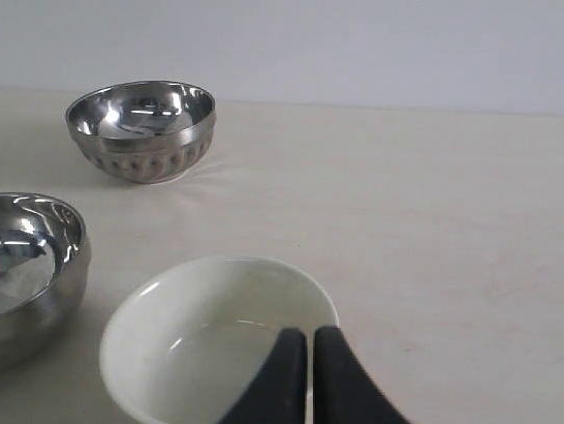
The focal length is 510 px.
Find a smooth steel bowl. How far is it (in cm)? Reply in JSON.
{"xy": [22, 272], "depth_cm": 35.6}
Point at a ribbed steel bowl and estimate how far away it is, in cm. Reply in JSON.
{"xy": [143, 127], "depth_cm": 53.4}
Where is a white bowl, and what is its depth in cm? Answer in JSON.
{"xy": [212, 339], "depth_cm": 34.5}
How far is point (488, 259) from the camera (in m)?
0.42
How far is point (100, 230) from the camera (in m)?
0.45
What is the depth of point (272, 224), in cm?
45.5
